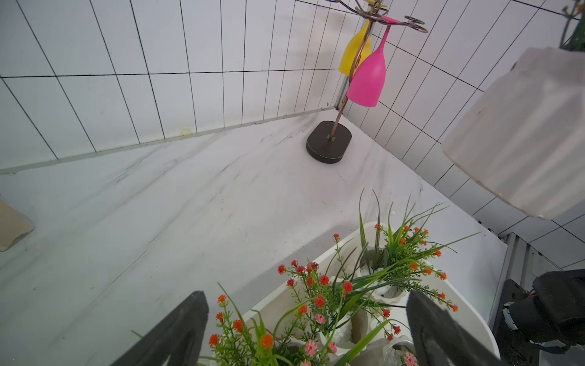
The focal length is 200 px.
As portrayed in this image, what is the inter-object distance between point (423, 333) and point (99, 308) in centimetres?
36.9

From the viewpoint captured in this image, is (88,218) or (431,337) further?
(88,218)

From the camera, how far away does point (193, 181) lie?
427 millimetres

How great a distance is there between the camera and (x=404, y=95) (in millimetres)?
704

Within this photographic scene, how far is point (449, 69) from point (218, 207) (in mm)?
718

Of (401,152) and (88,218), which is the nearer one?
(88,218)

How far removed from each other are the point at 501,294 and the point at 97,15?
900 millimetres

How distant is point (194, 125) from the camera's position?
1.785ft

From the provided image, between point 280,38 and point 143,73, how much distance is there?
336 mm

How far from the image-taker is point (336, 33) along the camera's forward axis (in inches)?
26.19

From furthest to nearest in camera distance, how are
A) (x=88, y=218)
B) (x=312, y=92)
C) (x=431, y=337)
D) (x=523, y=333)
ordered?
(x=312, y=92) → (x=523, y=333) → (x=88, y=218) → (x=431, y=337)

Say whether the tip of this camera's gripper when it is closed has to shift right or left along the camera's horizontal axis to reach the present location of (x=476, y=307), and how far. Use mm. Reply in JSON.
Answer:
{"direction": "right", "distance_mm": 349}

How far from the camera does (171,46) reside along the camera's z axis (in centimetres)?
41.5

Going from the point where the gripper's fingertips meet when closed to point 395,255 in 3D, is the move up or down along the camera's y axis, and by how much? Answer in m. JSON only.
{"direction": "down", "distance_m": 0.044}

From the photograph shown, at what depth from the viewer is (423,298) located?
0.266 ft

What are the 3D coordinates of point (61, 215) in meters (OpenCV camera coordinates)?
(-0.377, 0.046, 0.320)

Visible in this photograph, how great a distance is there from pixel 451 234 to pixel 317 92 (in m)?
0.606

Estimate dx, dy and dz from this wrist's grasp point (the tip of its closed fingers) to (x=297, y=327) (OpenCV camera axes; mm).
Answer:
(-5, 81, 106)

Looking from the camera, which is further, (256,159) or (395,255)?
(256,159)

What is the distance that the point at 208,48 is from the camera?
45.8 centimetres

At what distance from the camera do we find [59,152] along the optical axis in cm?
39.8

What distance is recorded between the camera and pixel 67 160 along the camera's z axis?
38.3 cm

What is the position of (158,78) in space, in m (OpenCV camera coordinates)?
(-0.306, -0.208, 0.433)

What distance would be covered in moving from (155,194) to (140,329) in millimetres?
211

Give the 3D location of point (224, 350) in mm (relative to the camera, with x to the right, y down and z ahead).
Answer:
(-66, 131, 172)

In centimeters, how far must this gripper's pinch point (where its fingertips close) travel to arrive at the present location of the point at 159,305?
28.8

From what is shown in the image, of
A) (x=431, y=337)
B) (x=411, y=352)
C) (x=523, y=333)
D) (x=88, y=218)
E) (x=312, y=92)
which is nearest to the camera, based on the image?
(x=431, y=337)
